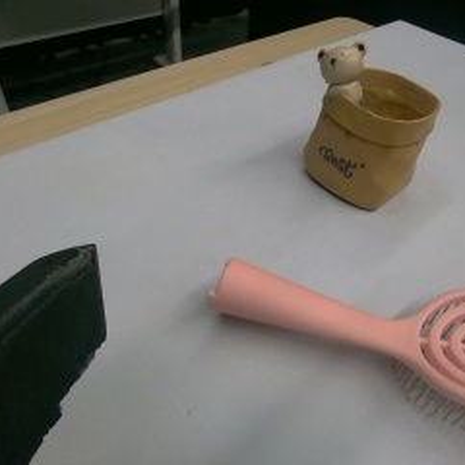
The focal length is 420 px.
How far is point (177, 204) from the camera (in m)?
0.304
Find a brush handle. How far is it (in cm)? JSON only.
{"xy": [252, 295], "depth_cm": 21.7}
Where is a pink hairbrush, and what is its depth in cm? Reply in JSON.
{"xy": [450, 343], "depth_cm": 20.8}
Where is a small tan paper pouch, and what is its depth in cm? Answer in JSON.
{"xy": [371, 134], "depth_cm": 27.5}
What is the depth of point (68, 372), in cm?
7.4
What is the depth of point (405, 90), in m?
0.309
